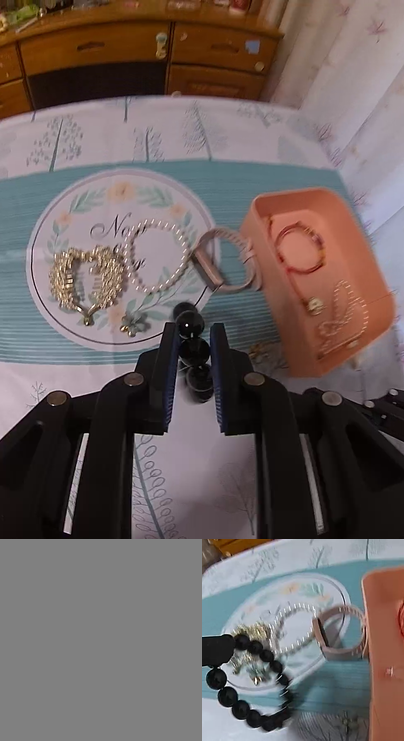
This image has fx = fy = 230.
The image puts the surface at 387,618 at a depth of twenty-three centimetres.
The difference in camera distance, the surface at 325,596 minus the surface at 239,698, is five centimetres.
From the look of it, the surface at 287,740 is nineteen centimetres from the camera.
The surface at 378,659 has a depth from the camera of eighteen centimetres.
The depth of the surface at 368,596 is twenty-one centimetres.
